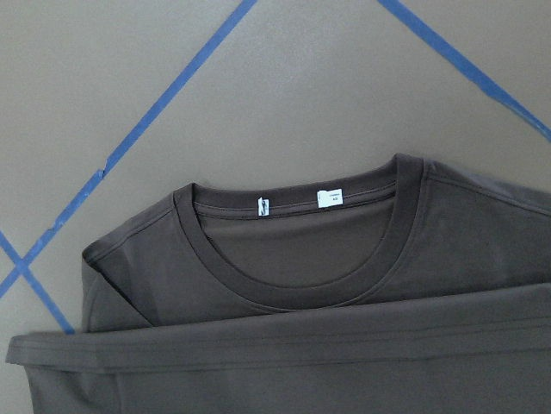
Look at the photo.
Depth to point <423, 388>, please. I need it in inches. No need to be exact.
around 11 inches
Using depth, how far is point <409, 90> from point <458, 40>? I need it in inches. No need to be exact.
around 2 inches
At what distance from the camera does point <343, 344> appear? I need it in inches. No need to be exact.
around 12 inches
What distance separates point <188, 230> from point <481, 254>? I need it in inches. No need to be exact.
around 9 inches
Which is the far one, point <98, 191> or point <409, 90>?
point <98, 191>
